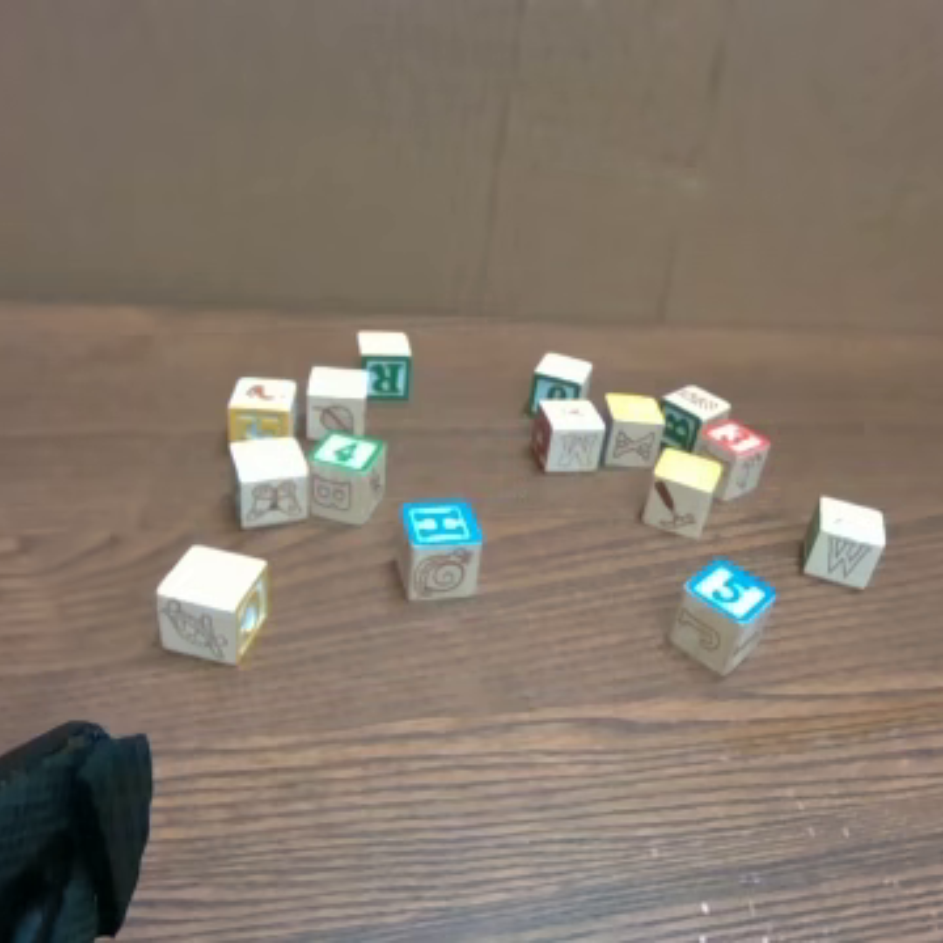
Prompt: What distance is the white cube at (210, 593) from the robot's fingertips? (in cm) Number only.
Response: 24.4

Prompt: What distance is the bright blue printed cube at (724, 614) from the robot's fingertips? (in cm) Number only.
Response: 26.2

